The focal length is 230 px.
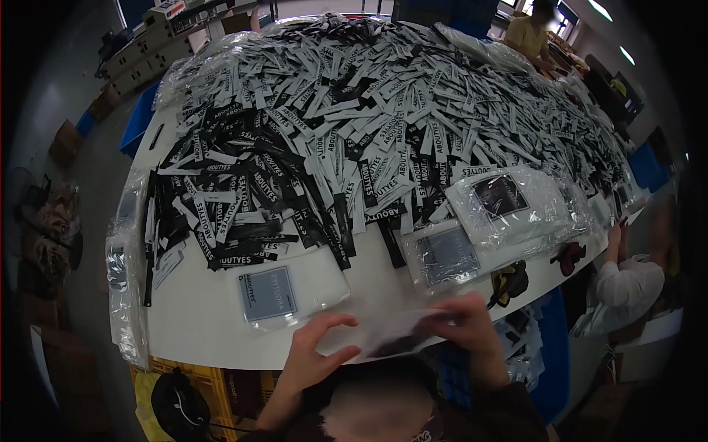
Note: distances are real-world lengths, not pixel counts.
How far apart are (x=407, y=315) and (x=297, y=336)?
210 millimetres

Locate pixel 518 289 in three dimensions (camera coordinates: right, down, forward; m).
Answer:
(0.373, 0.153, 0.380)

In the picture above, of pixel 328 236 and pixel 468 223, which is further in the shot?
pixel 328 236

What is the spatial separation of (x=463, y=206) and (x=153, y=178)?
725 mm

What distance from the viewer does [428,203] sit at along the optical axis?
1.434 feet

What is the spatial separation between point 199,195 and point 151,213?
15.3 centimetres

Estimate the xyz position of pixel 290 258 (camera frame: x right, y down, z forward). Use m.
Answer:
(-0.109, 0.070, 0.402)

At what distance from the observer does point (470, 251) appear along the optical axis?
1.166ft

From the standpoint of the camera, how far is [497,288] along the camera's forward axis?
38.4 centimetres

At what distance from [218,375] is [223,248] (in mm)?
308

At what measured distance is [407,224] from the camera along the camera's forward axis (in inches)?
16.34

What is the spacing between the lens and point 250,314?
358 mm

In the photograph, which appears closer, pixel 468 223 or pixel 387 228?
pixel 468 223

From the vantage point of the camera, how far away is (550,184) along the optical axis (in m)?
0.33

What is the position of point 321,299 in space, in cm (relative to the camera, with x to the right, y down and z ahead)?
(-5.1, 13.8, 37.5)

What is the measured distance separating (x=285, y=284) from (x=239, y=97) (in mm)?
468

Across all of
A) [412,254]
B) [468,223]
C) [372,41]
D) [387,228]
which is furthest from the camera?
[372,41]

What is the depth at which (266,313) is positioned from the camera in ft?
1.18

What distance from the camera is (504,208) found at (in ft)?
1.07

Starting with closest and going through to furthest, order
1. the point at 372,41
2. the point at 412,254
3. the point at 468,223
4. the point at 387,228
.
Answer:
the point at 468,223 < the point at 412,254 < the point at 387,228 < the point at 372,41

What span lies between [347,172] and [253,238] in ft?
0.77

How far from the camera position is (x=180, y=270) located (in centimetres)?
37.7
